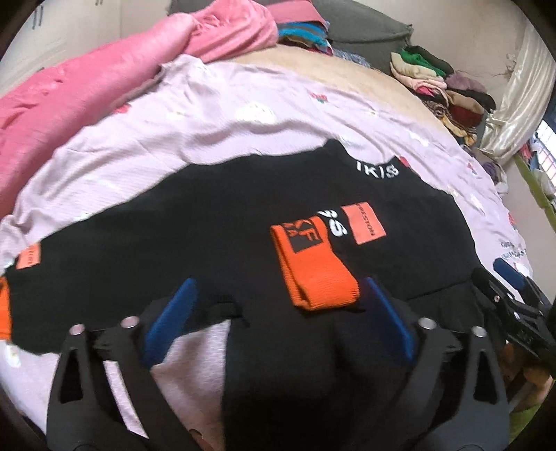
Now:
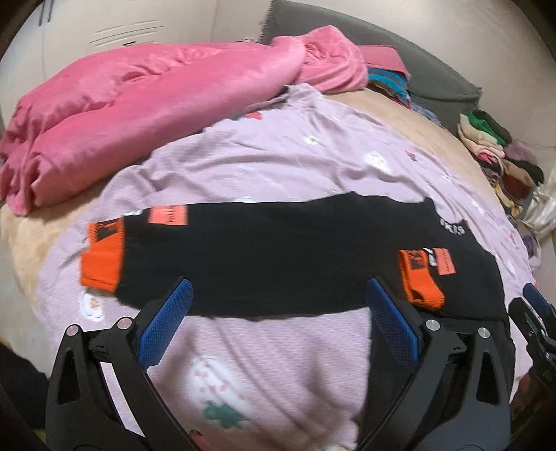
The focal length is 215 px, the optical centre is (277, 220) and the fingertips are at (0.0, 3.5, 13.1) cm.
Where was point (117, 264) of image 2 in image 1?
[8, 315]
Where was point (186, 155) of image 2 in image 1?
[43, 187]
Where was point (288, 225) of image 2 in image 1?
[112, 235]
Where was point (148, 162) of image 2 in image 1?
[16, 208]
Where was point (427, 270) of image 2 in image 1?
[328, 244]
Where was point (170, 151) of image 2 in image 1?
[30, 188]
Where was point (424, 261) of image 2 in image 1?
[321, 233]
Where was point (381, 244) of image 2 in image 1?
[248, 225]
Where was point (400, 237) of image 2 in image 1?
[284, 205]
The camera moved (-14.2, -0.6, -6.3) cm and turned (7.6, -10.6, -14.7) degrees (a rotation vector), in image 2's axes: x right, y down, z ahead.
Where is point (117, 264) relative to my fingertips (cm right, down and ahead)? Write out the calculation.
In image 1: (8, 315)
Lens distortion: too large to triangulate
Depth ≈ 17.1 cm
Right of the camera ≈ -16.3 cm
Down from the camera ≈ 4.5 cm
Offset = (right, down, depth) - fingertips = (-16.3, 4.5, 17.1) - (0.0, 3.5, 13.1) = (-16.3, 1.0, 4.0) cm
Is that point where the fingertips would close? no
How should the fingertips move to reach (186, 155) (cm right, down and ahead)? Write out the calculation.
In image 1: (43, 187)
Lens distortion: too large to triangulate
Depth ≈ 28.1 cm
Right of the camera ≈ -13.2 cm
Down from the camera ≈ -9.4 cm
Offset = (right, down, depth) - fingertips = (-13.2, -9.4, 28.1) - (0.0, 3.5, 13.1) = (-13.2, -12.9, 15.0) cm
Is that point where the fingertips would close? no
